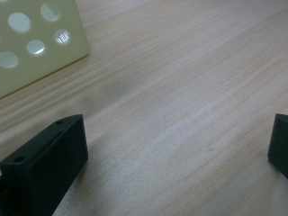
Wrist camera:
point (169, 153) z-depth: 97 millimetres
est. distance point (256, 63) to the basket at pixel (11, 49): 145 millimetres
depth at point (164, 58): 134 millimetres
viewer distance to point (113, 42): 146 millimetres
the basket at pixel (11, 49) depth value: 105 millimetres
